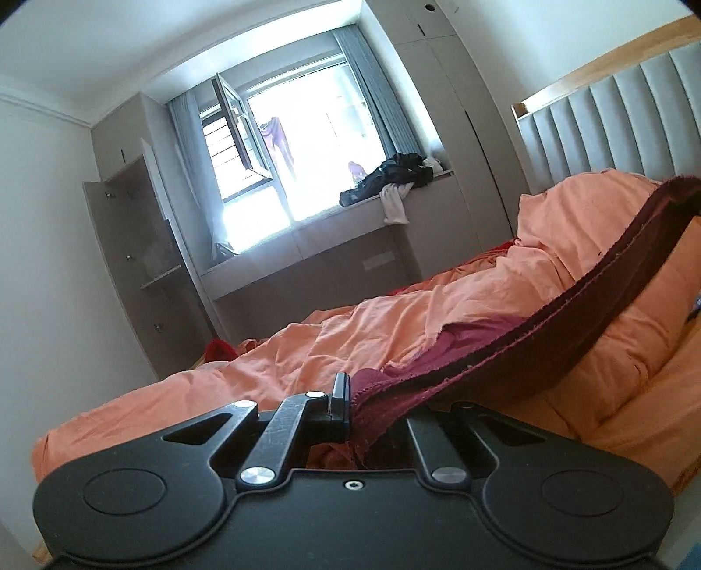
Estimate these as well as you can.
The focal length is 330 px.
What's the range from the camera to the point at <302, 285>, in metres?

2.621

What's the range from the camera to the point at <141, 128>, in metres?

1.798

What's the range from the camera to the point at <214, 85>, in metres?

1.884

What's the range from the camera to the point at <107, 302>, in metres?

1.669

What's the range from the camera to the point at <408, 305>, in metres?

0.922

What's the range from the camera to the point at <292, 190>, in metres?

2.749

